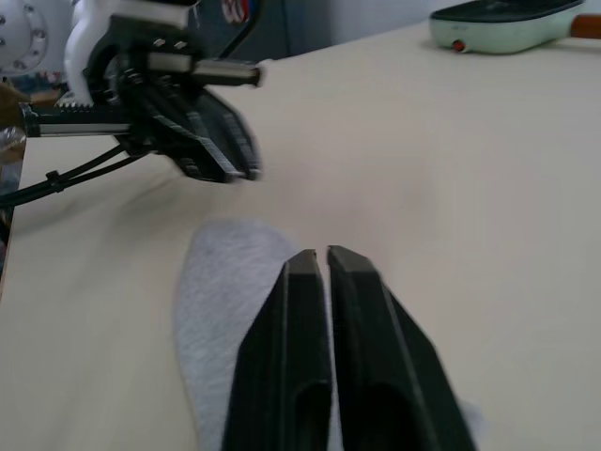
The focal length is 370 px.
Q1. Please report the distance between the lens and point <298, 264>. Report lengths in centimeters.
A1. 8.4 centimeters.

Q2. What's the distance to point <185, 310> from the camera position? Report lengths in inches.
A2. 6.2 inches.

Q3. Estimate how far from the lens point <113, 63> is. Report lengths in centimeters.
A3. 18.1 centimeters.

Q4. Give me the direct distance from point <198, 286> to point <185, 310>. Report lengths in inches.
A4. 0.5 inches.

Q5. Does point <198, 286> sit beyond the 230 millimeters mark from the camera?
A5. Nope.

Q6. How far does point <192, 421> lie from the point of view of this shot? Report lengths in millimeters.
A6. 142 millimeters.

